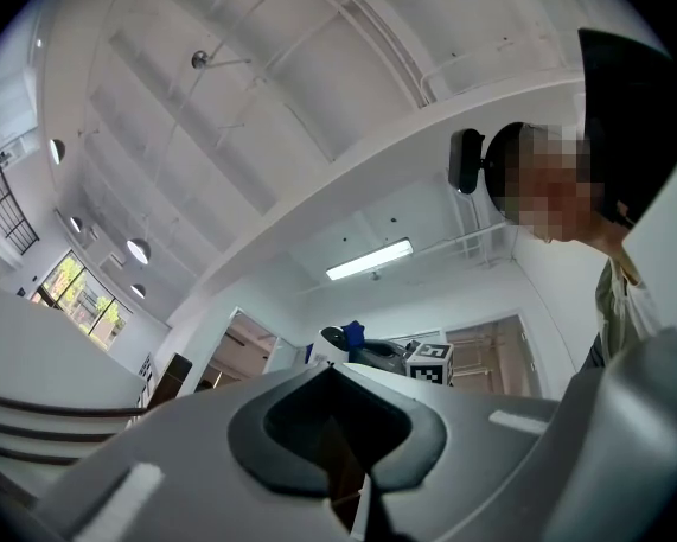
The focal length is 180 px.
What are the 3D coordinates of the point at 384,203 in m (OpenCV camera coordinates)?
(0.636, -0.931, 2.353)

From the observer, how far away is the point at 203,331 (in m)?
2.036

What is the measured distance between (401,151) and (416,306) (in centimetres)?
222.0

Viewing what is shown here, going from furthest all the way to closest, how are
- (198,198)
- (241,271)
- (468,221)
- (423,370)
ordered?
(198,198), (468,221), (241,271), (423,370)

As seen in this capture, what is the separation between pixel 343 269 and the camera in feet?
7.706

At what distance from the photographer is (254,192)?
2.489 meters

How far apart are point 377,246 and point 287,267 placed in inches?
76.91

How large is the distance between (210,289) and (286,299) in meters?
1.696

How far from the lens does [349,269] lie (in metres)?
2.331

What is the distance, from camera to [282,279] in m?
3.550

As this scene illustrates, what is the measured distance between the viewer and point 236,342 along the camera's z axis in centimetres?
435.1

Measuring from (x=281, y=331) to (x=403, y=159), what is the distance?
317.1cm

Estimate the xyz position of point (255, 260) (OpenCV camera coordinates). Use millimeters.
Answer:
(-683, -92, 1390)

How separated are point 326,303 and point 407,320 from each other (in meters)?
1.788

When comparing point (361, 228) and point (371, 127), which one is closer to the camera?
point (371, 127)

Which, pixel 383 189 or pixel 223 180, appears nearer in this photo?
pixel 383 189

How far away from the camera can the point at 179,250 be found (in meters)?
3.271

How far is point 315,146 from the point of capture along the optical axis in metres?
1.923

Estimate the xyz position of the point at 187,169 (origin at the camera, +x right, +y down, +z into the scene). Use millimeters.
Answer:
(-2356, -1651, 2101)

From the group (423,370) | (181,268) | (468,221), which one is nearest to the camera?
(423,370)

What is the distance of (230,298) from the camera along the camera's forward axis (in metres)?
2.567

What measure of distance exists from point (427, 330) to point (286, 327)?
2.429 m
